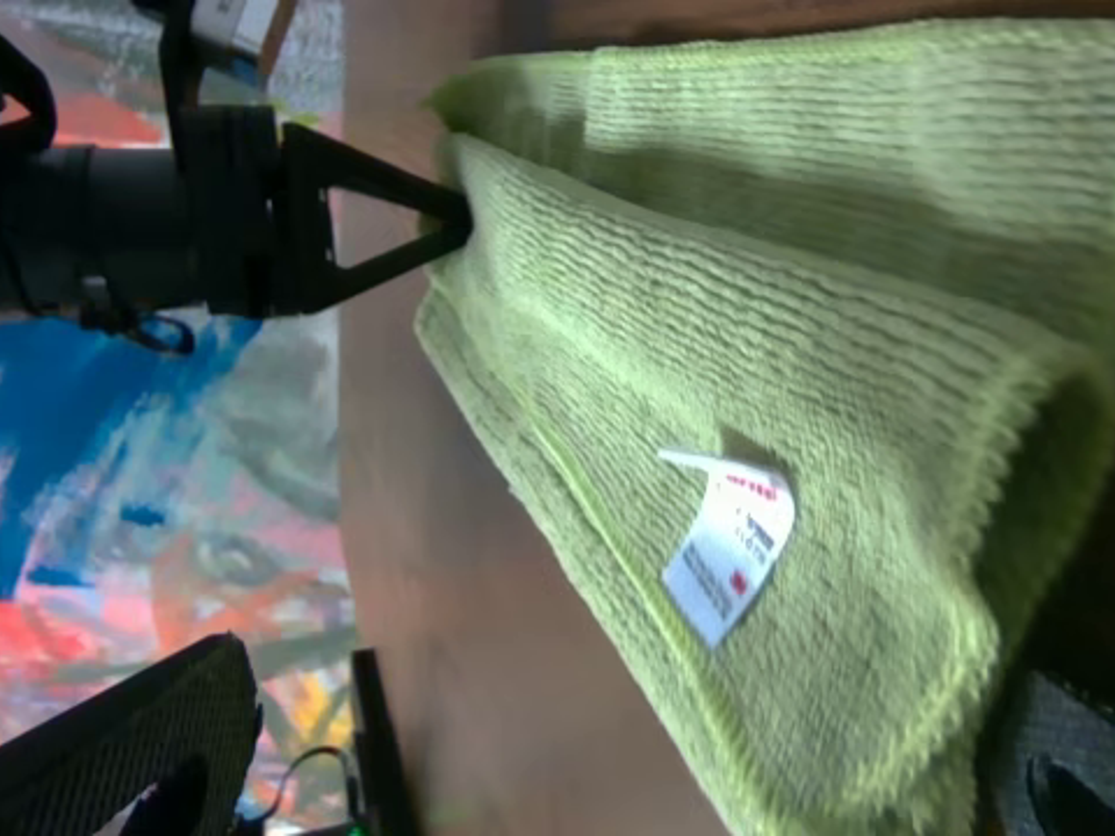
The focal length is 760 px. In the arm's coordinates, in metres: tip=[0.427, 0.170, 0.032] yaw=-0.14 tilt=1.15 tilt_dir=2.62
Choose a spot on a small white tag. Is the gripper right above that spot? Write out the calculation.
Small white tag: pixel (716, 572)
Where the gripper would land: (823, 646)
Error right in the picture ~ -0.028 m
Error up in the picture ~ 0.004 m
Picture right, in the arm's axes = (cos(yaw), sin(yaw)) = (cos(-0.14), sin(-0.14)) = (0.990, -0.140)
Picture up, in the arm's axes = (-sin(yaw), cos(yaw)) = (0.140, 0.990)
Move = error right * picture right + error up * picture up = -0.028 * (0.990, -0.140) + 0.004 * (0.140, 0.990) = (-0.027, 0.008) m
New position = tip + move = (0.427, 0.170) + (-0.027, 0.008) = (0.400, 0.178) m
Distance to move = sqrt((-0.027)**2 + 0.008**2) = 0.028 m
Lined up (within 0.02 m)? 0.028 >= 0.02, so no
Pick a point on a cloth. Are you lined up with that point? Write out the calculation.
Cloth: pixel (797, 275)
Where the gripper would land: (823, 646)
Error right in the picture ~ -0.005 m
Error up in the picture ~ 0.054 m
Picture right, in the arm's axes = (cos(yaw), sin(yaw)) = (cos(-0.14), sin(-0.14)) = (0.990, -0.140)
Picture up, in the arm's axes = (-sin(yaw), cos(yaw)) = (0.140, 0.990)
Move = error right * picture right + error up * picture up = -0.005 * (0.990, -0.140) + 0.054 * (0.140, 0.990) = (0.003, 0.054) m
New position = tip + move = (0.427, 0.170) + (0.003, 0.054) = (0.430, 0.224) m
Distance to move = sqrt(0.003**2 + 0.054**2) = 0.054 m
Lined up (within 0.02 m)? 0.054 >= 0.02, so no
